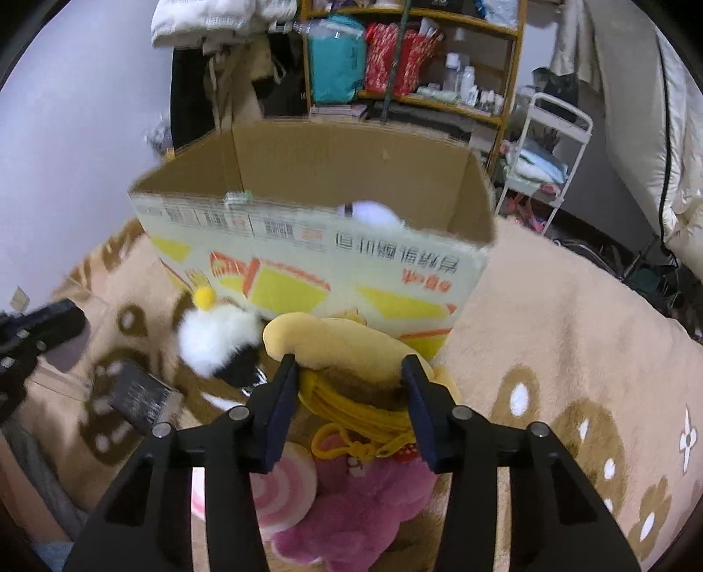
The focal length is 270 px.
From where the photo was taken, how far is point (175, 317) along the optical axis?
0.210 meters

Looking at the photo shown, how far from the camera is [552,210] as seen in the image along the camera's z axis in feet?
2.068

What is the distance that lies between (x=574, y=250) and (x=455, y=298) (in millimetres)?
1097

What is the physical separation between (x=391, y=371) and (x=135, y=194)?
0.199 metres

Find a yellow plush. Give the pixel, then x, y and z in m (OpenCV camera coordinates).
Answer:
[338, 339], at (-0.005, 0.022, 0.126)

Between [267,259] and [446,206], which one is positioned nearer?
[267,259]

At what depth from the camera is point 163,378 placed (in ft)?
0.587

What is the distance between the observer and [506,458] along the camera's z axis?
6.2 cm

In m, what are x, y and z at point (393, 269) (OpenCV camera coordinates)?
(0.020, -0.011, 0.126)

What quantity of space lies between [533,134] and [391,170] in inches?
33.70

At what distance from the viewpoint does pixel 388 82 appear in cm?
61.8

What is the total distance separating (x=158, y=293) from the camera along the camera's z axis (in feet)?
0.736

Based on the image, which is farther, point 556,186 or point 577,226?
point 577,226

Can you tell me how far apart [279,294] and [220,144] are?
180 mm

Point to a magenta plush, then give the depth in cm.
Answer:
(360,519), 10.0 cm

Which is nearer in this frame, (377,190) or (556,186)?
(377,190)

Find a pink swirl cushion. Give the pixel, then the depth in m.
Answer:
(281,493), 0.102 m

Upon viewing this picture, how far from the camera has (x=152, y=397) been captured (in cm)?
15.0

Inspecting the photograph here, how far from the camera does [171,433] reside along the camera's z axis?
0.062m

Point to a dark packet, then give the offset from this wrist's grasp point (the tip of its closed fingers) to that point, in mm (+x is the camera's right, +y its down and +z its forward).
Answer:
(136, 401), offset (-165, 47, 18)

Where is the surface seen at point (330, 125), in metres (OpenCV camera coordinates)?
(-0.018, -0.149, 0.210)

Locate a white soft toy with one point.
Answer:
(371, 212)
